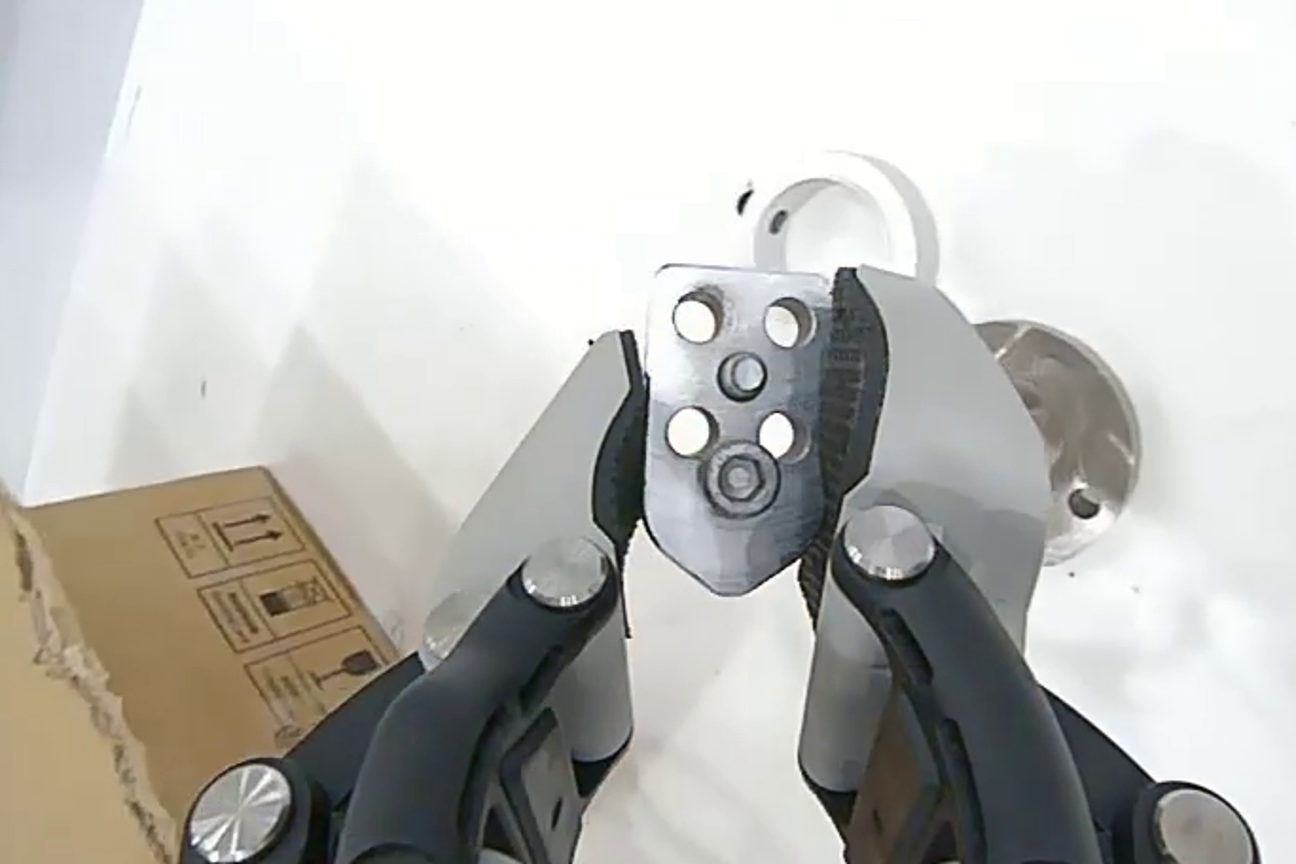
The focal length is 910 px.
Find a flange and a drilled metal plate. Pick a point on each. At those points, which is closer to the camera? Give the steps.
Flange: pixel (1079, 453), depth ≈ 19.5 cm
Drilled metal plate: pixel (732, 431), depth ≈ 11.3 cm
Comparison: 11.3 < 19.5
Answer: drilled metal plate
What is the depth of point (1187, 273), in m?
0.184
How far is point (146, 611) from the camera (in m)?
0.314
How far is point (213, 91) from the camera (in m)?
0.409
